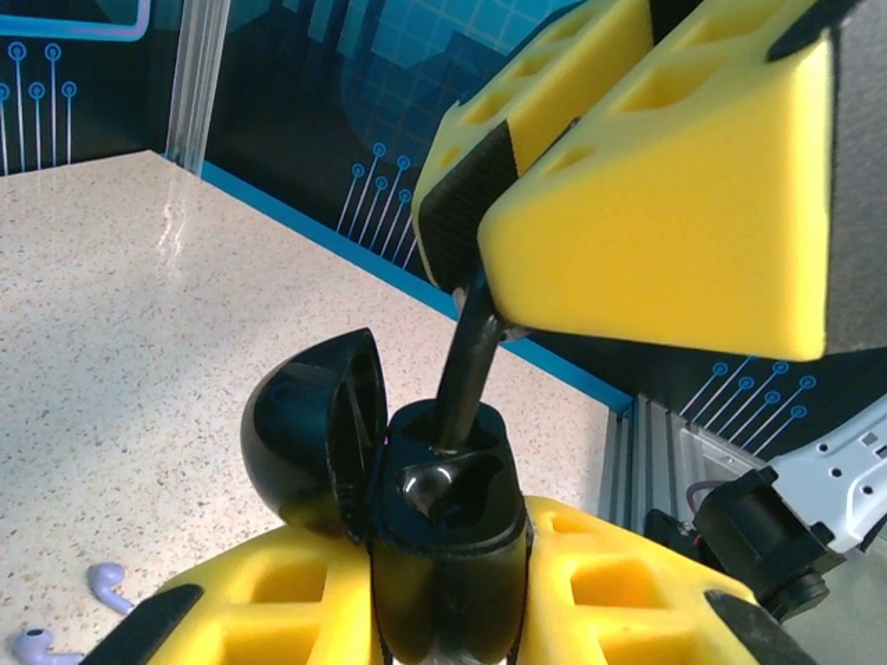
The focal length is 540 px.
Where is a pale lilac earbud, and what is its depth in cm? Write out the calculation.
Location: (106, 575)
Endpoints: (102, 564), (115, 610)
Size in the image = sqrt((115 - 102)**2 + (610 - 564)**2) = 48 px
Real size ~ 2.7 cm
Depth = focal length * real size / size in the image = 540 * 2.7 / 48 = 30.4 cm
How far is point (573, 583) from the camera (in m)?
0.065
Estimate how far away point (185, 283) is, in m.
0.543
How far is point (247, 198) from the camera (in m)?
0.757
